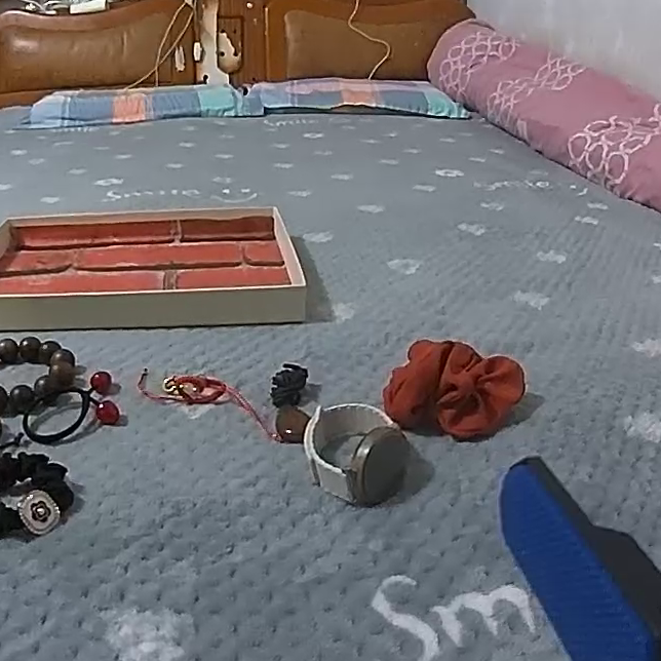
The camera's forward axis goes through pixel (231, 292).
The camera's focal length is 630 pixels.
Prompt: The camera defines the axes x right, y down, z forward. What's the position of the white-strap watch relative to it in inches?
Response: (2.8, 4.2, 12.6)

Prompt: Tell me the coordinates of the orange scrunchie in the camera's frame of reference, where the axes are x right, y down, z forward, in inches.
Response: (5.1, 2.6, 14.6)

